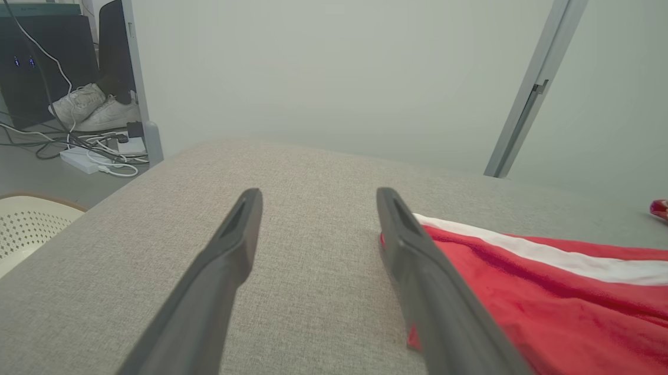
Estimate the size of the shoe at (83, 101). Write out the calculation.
True span ≈ 22.2 cm
Opposite edges: (58, 117), (101, 91)
Span in the image = √((101 - 58)² + (117 - 91)²) = 50 px
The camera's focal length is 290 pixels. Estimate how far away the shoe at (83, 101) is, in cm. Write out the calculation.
Distance from the camera = focal length · true span / span in the image = 290 · 22.2 / 50 = 128.8 cm
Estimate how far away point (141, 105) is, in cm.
86.9
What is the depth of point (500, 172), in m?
0.786
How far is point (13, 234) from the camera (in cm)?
67.8
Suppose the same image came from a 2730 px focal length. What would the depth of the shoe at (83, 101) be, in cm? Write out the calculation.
Distance from the camera = focal length · true span / span in the image = 2730 · 22.2 / 50 = 1212.1 cm
